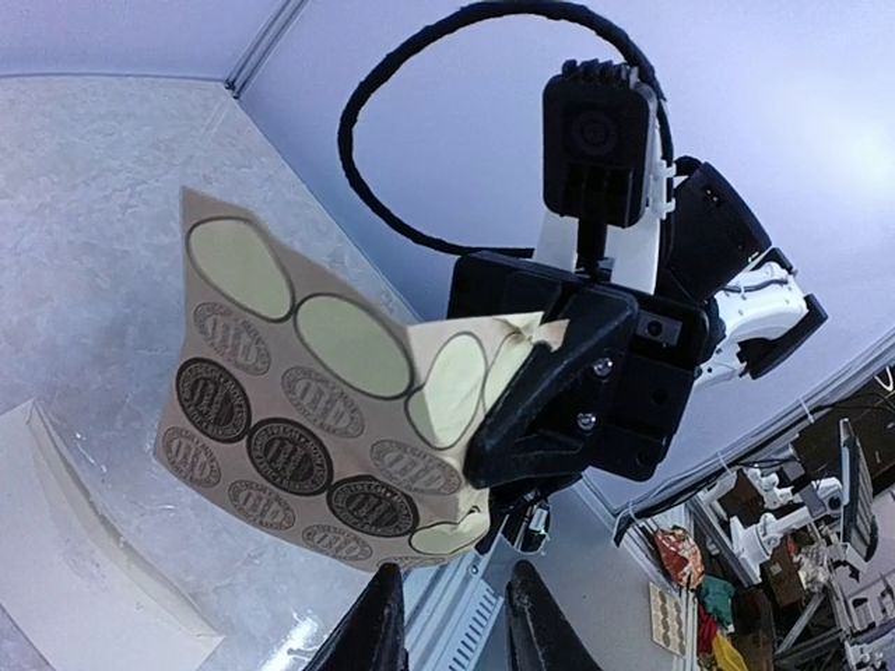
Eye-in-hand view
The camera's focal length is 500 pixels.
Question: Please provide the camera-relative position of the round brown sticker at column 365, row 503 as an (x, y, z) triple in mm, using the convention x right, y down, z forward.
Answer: [-23, 46, 129]

